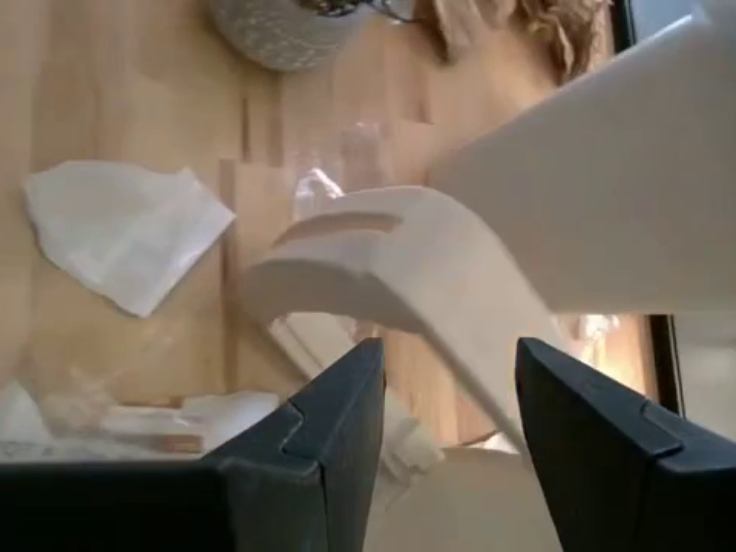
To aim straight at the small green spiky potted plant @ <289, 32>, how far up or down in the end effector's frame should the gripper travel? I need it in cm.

It's 8.7 centimeters up.

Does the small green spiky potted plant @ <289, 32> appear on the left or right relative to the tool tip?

I'm going with left.

